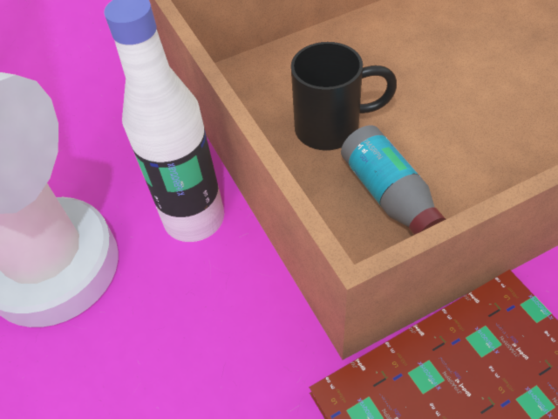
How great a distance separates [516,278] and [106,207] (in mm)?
385

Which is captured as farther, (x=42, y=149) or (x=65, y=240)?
(x=65, y=240)

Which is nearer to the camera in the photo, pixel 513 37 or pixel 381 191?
pixel 381 191

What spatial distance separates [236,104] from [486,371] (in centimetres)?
28.6

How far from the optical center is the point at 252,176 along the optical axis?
0.485 m

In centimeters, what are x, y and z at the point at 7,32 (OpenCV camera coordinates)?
(-35.5, -23.1, 74.7)

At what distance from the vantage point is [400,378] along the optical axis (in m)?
0.434

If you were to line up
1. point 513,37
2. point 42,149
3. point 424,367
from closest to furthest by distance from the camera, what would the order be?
1. point 42,149
2. point 424,367
3. point 513,37

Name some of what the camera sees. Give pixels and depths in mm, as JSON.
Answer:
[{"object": "mug", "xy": [333, 105], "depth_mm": 537}, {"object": "bottle", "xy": [165, 127], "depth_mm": 420}]

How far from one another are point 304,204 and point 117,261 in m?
0.210

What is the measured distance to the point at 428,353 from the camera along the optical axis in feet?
1.455

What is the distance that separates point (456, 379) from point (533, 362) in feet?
0.199

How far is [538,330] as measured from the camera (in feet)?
1.473

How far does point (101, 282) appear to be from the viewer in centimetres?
49.7

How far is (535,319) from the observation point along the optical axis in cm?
45.5

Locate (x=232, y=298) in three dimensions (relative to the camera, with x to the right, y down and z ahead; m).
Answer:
(-0.041, 0.078, 0.499)

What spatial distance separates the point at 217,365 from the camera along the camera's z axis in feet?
1.523

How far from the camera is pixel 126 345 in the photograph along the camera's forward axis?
1.574 ft
